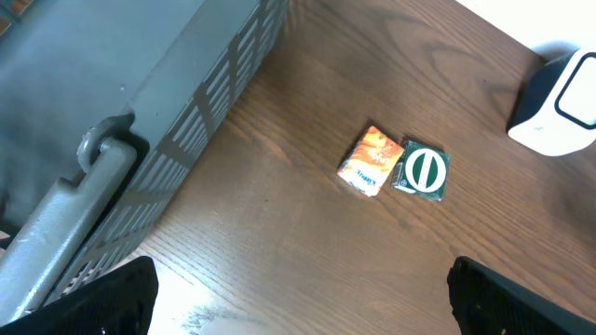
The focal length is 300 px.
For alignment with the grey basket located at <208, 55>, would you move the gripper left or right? left
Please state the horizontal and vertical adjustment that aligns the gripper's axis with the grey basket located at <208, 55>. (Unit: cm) left 5.5 centimeters; up 5.4 centimeters
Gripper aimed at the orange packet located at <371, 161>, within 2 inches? no
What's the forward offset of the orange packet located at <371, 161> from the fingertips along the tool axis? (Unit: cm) approx. 26.6 centimeters
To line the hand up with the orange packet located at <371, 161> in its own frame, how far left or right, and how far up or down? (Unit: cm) right 8.6 centimeters; down 8.3 centimeters
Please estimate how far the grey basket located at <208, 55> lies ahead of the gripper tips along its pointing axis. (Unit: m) approx. 0.121 meters
